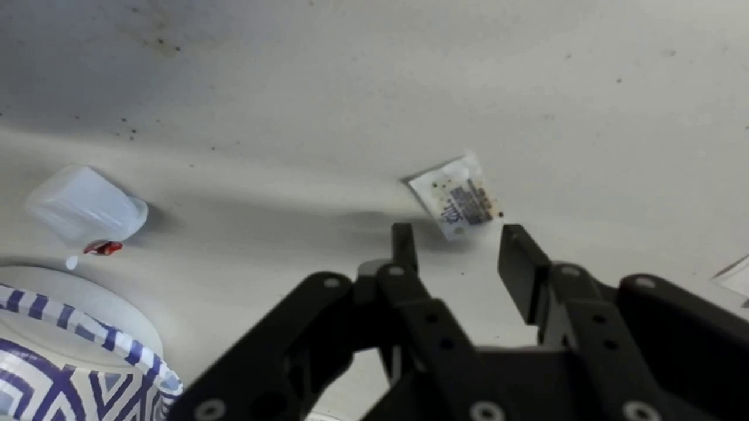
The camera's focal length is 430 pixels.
the small white packet at pixel (453, 196) width estimate:
2.6 centimetres
the small white packet at pixel (453, 196) depth:
17.0 centimetres
point-to-point distance the small translucent container at pixel (88, 205)–the small white packet at pixel (453, 196):
14.3 centimetres
